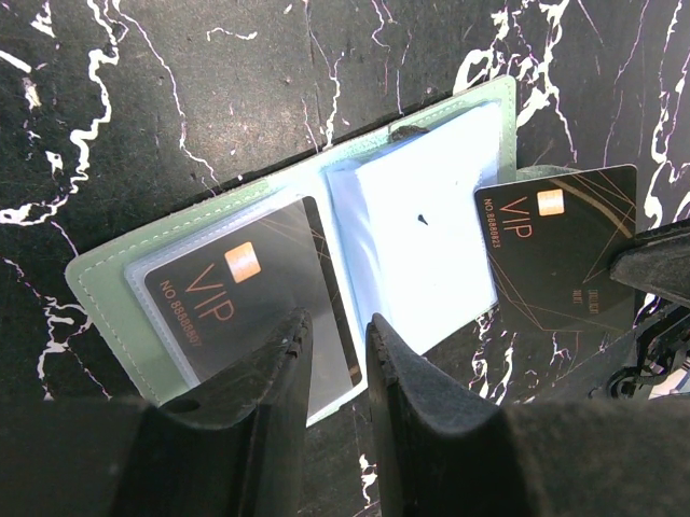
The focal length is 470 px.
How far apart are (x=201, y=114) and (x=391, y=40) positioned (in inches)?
2.45

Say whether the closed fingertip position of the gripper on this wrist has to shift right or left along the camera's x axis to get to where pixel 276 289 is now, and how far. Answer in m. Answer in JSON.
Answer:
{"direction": "left", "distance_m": 0.019}

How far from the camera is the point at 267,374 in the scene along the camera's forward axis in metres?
0.090

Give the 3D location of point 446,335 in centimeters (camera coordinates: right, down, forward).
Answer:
(4.5, 3.4, 20.4)

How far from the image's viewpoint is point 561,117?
0.648 ft

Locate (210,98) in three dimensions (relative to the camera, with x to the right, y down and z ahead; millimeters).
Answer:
(-35, -41, 121)

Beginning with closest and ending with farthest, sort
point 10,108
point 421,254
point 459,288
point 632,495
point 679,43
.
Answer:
1. point 632,495
2. point 10,108
3. point 421,254
4. point 459,288
5. point 679,43

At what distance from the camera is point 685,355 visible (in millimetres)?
404

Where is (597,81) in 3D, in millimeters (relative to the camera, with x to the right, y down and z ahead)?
(109, -77, 200)

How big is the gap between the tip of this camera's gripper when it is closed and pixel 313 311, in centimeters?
1.1

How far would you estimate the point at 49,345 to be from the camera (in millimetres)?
124

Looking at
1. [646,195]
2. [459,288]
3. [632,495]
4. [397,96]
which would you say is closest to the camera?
[632,495]

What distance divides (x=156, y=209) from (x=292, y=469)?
0.075 meters

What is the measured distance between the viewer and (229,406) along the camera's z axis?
7.3 cm

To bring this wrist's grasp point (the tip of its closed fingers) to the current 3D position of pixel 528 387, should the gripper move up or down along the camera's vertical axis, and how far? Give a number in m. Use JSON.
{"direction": "down", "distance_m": 0.061}

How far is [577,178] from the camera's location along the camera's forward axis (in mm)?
164

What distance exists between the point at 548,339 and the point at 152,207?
236 mm

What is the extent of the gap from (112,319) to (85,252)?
0.019 metres

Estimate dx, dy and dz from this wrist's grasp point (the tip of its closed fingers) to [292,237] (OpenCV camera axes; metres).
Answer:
(-0.013, -0.025, -0.008)

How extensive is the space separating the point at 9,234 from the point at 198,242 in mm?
44

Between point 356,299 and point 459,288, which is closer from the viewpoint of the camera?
point 356,299

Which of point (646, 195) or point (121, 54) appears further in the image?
point (646, 195)

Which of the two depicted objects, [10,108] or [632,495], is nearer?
[632,495]

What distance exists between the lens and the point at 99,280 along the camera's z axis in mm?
121

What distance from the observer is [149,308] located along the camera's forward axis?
0.127m

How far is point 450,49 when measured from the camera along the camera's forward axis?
0.153m

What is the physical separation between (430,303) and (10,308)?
13.7 cm
